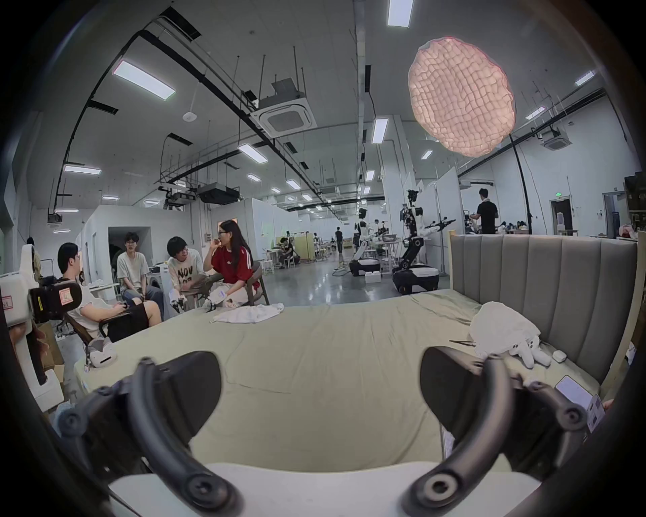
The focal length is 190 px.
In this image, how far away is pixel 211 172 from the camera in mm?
6444

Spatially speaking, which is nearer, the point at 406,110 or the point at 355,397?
the point at 355,397

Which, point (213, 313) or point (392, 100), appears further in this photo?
point (392, 100)

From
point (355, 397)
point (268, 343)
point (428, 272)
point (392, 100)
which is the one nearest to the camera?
point (355, 397)

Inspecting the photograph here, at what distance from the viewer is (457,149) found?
100.5cm

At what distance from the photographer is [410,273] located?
99.15 inches

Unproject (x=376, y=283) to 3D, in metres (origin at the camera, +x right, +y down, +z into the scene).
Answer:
(0.995, 0.458, 3.478)

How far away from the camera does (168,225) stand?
19.305 feet

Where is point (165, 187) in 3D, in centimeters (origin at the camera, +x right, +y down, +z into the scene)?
(-587.5, -267.2, 519.8)

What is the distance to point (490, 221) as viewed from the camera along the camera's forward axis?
9.156 ft

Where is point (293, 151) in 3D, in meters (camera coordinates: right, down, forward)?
(-1.205, -4.402, 7.028)

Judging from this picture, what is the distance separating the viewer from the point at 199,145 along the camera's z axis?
5338 mm

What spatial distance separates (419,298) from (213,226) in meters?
8.39

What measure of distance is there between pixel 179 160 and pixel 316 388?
29.553 ft

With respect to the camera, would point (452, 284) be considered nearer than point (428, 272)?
Yes

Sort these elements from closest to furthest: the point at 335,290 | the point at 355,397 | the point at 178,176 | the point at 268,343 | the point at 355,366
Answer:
the point at 355,397 < the point at 355,366 < the point at 268,343 < the point at 335,290 < the point at 178,176

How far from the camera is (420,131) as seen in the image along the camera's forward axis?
18.151 feet

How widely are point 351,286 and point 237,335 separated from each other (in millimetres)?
2890

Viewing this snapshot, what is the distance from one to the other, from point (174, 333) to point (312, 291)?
2.92 metres

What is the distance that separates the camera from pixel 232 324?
973mm

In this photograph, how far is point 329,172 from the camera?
25.962 ft

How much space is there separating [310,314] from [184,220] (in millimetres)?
8348

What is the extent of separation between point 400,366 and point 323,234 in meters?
7.56
